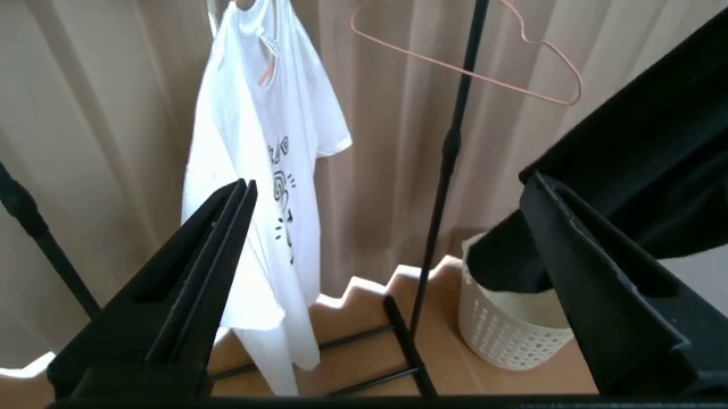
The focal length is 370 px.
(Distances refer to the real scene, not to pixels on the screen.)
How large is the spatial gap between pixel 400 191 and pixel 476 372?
2.194 feet

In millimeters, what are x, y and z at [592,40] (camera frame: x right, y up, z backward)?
(630, 453, -1013)

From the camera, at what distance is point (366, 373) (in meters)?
1.22

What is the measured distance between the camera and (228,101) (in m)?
0.42

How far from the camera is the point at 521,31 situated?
93.8 centimetres

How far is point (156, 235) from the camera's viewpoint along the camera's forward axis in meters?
0.97

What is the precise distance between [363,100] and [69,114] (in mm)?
624

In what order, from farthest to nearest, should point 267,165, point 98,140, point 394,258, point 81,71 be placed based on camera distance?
point 394,258 > point 98,140 > point 81,71 > point 267,165

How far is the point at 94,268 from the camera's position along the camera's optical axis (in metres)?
1.01

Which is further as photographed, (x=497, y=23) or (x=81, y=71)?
(x=497, y=23)

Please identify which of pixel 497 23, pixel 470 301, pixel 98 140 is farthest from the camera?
pixel 470 301

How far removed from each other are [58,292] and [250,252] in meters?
0.98

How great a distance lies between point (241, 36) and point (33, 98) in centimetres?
50.7

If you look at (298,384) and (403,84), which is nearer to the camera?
(403,84)

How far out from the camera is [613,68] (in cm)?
111.4

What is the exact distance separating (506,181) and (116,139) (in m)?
1.14

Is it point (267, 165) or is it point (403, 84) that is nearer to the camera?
point (267, 165)

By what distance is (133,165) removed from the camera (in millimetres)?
805

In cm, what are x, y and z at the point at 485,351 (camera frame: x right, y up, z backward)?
(40.8, -48.5, -123.1)

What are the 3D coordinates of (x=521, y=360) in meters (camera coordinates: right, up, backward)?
(0.506, -0.493, -1.176)

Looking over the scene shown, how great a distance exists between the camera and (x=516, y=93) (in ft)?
3.48

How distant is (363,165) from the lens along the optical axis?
109.7 cm

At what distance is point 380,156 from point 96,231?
75.9 cm
